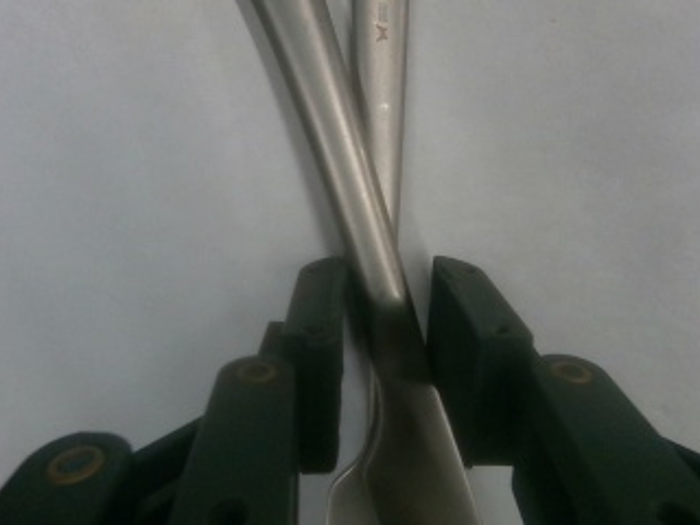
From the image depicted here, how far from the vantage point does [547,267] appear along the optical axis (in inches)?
4.54

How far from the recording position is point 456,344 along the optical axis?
79 mm

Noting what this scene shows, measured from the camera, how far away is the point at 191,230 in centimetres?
10.9

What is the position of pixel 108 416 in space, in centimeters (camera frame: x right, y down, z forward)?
(-5.7, 3.7, 11.1)

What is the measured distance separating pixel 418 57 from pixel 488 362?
74 mm

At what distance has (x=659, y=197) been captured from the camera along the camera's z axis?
116 mm

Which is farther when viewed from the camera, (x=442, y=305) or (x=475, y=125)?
(x=475, y=125)

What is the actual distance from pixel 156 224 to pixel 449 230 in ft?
0.22

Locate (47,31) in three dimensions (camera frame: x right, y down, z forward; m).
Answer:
(-0.068, -0.052, 0.105)

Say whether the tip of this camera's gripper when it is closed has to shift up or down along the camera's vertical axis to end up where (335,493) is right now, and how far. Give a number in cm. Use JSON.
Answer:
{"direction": "down", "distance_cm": 3.9}

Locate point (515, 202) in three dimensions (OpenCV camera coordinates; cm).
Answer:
(3.9, -1.4, 11.4)

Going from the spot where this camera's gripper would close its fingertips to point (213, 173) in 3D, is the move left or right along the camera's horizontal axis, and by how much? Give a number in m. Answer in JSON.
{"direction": "left", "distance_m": 0.039}

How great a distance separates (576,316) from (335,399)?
7.3 cm

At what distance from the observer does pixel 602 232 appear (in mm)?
115

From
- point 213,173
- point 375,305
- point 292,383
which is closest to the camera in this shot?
point 292,383

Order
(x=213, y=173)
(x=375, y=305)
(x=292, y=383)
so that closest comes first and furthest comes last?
1. (x=292, y=383)
2. (x=375, y=305)
3. (x=213, y=173)

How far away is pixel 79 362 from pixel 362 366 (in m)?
0.07

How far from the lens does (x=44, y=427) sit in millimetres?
110

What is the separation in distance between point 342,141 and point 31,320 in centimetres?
8.2

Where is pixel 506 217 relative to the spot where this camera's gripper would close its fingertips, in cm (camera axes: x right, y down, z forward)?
(3.0, -1.7, 0.1)

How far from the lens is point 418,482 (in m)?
0.09

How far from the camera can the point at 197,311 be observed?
0.11 meters

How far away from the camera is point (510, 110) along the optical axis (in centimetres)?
11.2

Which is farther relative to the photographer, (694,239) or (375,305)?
(694,239)

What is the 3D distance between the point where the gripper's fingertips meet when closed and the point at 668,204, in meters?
0.07

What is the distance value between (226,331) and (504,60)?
0.09 m
